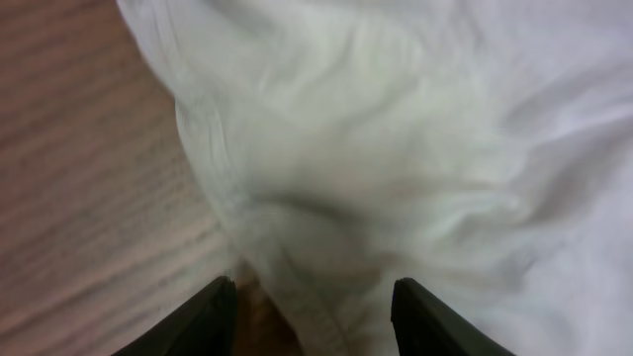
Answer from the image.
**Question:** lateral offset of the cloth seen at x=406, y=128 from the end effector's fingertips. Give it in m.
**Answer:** right 0.038

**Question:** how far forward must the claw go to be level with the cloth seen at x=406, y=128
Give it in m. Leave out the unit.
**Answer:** 0.056

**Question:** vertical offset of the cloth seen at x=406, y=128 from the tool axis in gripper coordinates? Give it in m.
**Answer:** up 0.035

